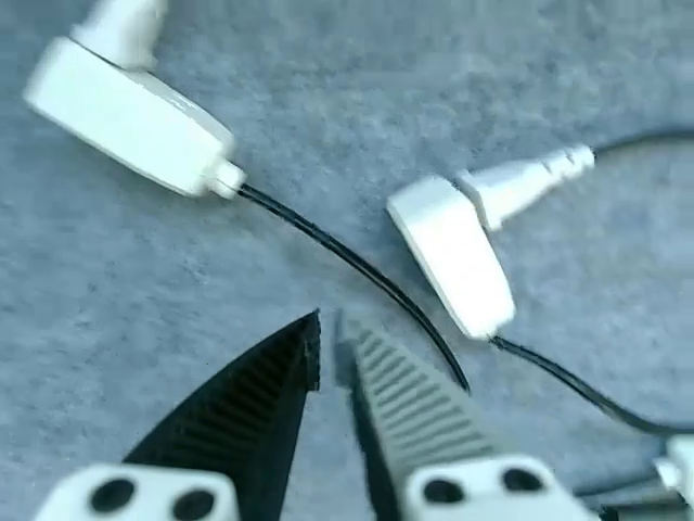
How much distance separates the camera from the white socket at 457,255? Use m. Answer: 0.149 m
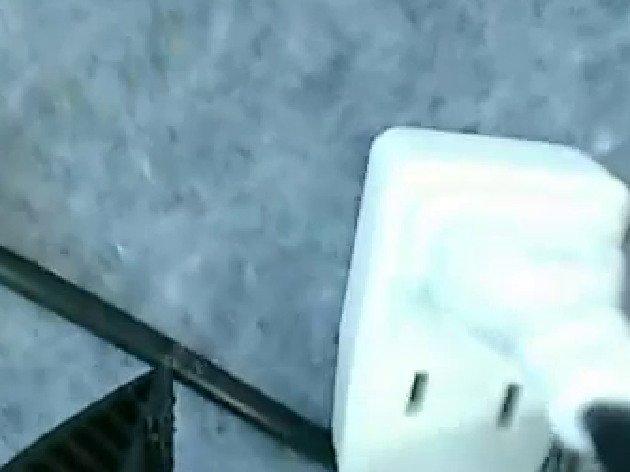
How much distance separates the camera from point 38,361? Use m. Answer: 0.130 m
